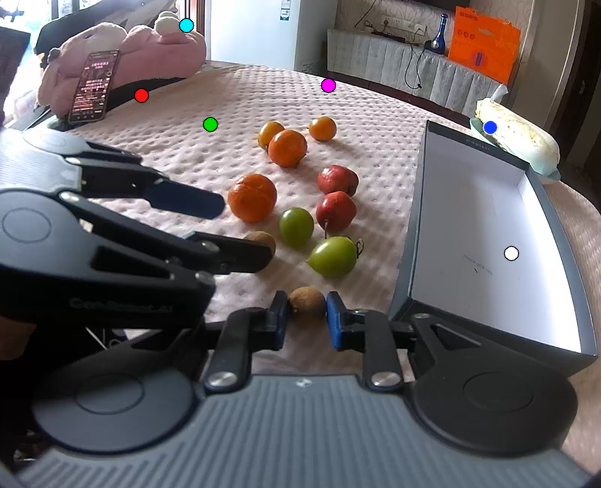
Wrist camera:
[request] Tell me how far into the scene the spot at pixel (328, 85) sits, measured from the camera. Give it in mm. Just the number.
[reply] 538
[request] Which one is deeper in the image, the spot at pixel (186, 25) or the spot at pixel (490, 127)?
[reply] spot at pixel (186, 25)
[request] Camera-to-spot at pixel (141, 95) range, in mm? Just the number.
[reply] 431
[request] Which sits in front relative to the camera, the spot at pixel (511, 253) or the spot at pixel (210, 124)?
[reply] spot at pixel (511, 253)
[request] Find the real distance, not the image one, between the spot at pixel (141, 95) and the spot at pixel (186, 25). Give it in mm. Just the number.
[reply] 2141
